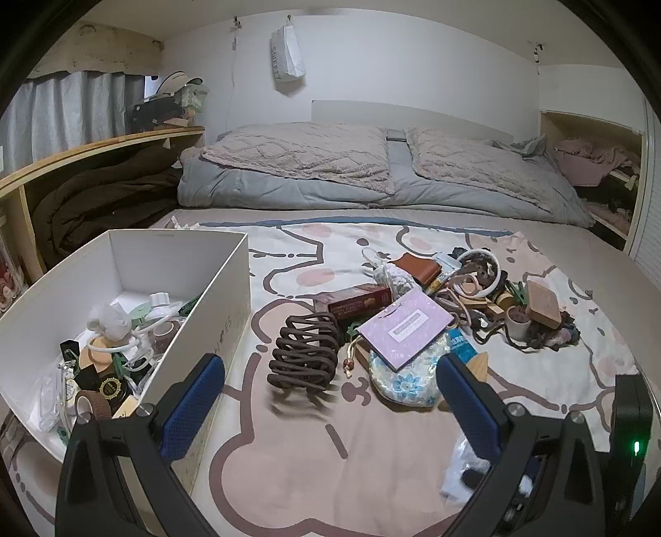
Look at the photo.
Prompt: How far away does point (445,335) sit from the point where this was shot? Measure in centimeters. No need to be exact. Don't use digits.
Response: twenty-six centimetres

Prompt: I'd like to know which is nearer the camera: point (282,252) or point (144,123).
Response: point (282,252)

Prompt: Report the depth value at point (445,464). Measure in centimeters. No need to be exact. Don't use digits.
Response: sixteen centimetres

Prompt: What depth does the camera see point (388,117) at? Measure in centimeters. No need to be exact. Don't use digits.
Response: one hundred one centimetres

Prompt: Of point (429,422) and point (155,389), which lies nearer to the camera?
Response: point (155,389)

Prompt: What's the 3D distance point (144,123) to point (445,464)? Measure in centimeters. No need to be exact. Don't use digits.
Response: one hundred forty-five centimetres

